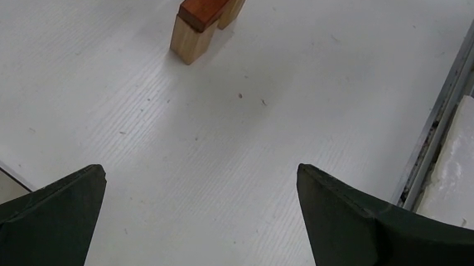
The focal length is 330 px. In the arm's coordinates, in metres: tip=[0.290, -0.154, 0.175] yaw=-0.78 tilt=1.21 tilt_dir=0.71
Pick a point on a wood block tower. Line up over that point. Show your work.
Wood block tower: at (215, 3)
Where the gripper would land: (168, 208)
Offset right in the picture ~ 0.028 m
Offset up in the picture ~ 0.172 m
Picture right, in the arm's axes = (cos(yaw), sin(yaw)) = (cos(-0.78), sin(-0.78)) = (0.711, -0.703)
Picture up, in the arm's axes = (-sin(yaw), cos(yaw)) = (0.703, 0.711)
Move = offset right * picture right + offset up * picture up = 0.028 * (0.711, -0.703) + 0.172 * (0.703, 0.711) = (0.141, 0.103) m
Goal = tip + move = (0.290, -0.154) + (0.141, 0.103) = (0.431, -0.051) m
Distance to move = sqrt(0.141**2 + 0.103**2) = 0.175 m
Lined up before the move (within 0.02 m)? 0.175 >= 0.02, so no
